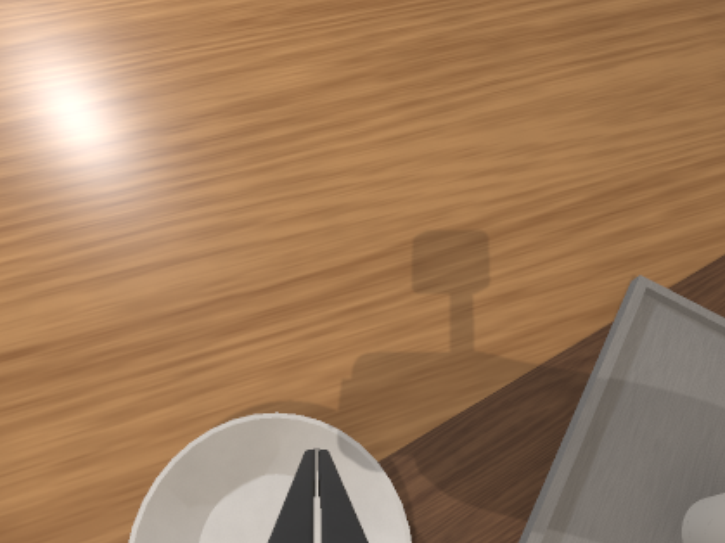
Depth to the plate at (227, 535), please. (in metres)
0.251
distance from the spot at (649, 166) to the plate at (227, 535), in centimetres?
44.4
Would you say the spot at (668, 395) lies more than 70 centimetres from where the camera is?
no
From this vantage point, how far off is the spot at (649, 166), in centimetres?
43.8
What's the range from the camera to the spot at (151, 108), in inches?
16.2
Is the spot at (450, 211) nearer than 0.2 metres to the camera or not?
no
